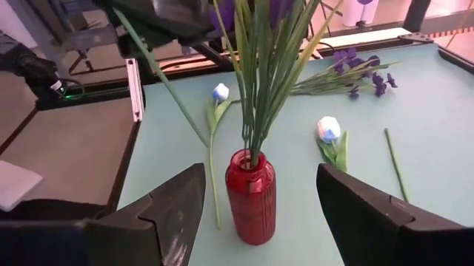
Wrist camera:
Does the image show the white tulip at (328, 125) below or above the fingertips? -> above
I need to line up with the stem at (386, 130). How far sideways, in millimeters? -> 252 right
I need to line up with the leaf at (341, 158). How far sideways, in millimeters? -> 146 right
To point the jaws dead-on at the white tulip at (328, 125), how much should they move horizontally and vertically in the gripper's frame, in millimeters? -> 139 right / 74 down
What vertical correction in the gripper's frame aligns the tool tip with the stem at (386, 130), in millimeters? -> 89 down
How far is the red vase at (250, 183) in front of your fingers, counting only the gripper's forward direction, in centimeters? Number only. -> 9.9
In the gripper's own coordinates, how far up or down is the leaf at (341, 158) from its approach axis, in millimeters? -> 110 down
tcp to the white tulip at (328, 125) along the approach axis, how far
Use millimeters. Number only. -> 291
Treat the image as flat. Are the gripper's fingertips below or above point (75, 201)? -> above
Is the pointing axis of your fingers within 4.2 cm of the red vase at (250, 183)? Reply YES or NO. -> NO
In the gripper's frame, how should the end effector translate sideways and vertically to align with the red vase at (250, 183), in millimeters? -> 1 left / 68 down
